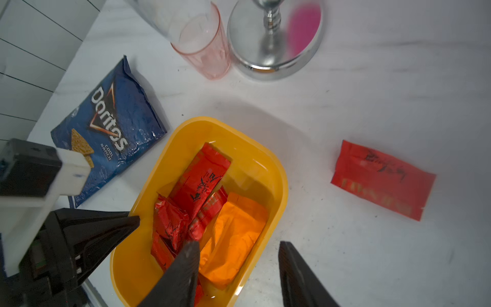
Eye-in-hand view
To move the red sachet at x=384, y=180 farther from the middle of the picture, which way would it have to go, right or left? Right
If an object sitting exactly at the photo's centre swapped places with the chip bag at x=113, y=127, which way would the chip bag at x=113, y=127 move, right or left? Right
